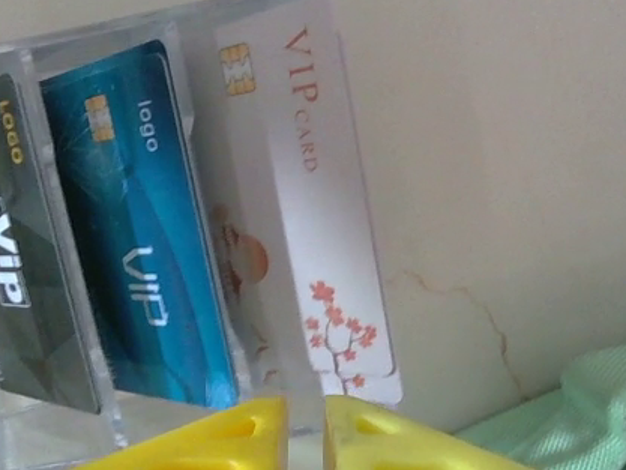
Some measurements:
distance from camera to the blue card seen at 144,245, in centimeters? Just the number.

14.3

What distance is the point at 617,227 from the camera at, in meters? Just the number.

0.211

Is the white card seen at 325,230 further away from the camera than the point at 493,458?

Yes

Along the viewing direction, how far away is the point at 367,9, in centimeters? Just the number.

18.5

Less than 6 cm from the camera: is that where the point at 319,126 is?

No

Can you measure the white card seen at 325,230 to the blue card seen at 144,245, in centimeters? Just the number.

4.4

